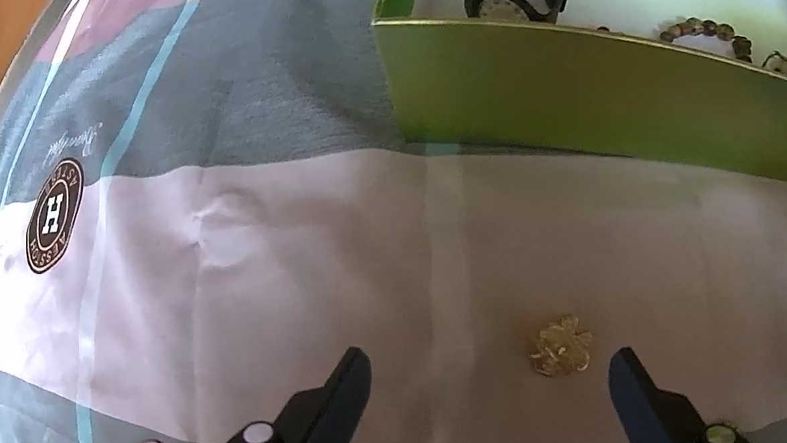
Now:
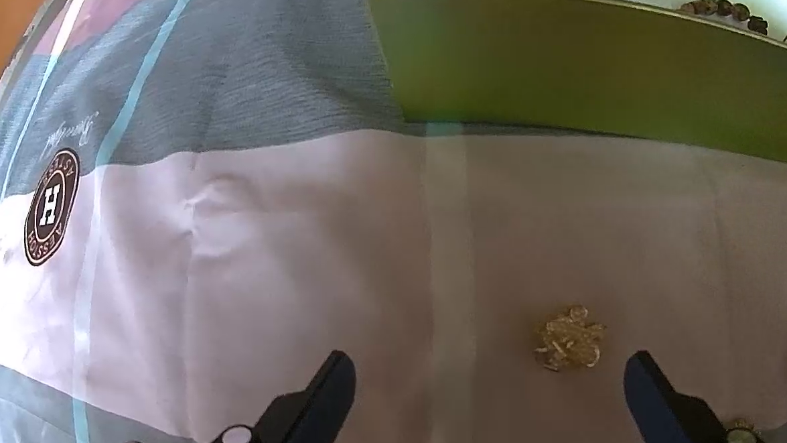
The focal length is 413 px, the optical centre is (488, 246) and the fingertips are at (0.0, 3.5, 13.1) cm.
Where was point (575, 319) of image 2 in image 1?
[566, 327]
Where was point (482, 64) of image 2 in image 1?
[479, 90]
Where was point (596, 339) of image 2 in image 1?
[586, 345]
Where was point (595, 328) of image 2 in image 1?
[585, 336]
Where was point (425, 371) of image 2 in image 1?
[426, 376]
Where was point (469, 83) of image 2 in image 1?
[467, 108]
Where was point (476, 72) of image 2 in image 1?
[474, 97]
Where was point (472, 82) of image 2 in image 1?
[470, 107]
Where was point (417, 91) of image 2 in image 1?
[418, 113]
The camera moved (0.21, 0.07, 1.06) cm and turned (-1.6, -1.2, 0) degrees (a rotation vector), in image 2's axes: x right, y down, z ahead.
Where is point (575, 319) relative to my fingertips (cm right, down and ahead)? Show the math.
Same point in image 1: (566, 327)
Lens distortion: small
Without the rotation = (566, 327) rotated by (1.6, 1.2, 0) degrees = (575, 315)
Shift in y = 315 − 319 = -4 px, too small to triangulate
Depth ≈ 13.2 cm
Right of the camera = (x − centre x) × depth ÷ focal length = (575 − 488) × 13.2 ÷ 413 = 2.8 cm
Down from the camera = (y − centre y) × depth ÷ focal length = (319 − 246) × 13.2 ÷ 413 = 2.3 cm
From the fingertips = (right, down, depth) − fingertips = (2.8, 2.3, 13.2) − (0.0, 3.5, 13.1) = (2.8, -1.2, 0.1) cm
Between the fingers? maybe
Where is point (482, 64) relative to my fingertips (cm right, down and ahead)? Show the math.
Same point in image 1: (479, 90)
Lens distortion: too large to triangulate
Depth ≈ 12.3 cm
Right of the camera ≈ -0.2 cm
Down from the camera ≈ -5.8 cm
From the fingertips = (right, down, depth) − fingertips = (-0.2, -5.8, 12.3) − (0.0, 3.5, 13.1) = (-0.2, -9.3, -0.8) cm
Between the fingers? no
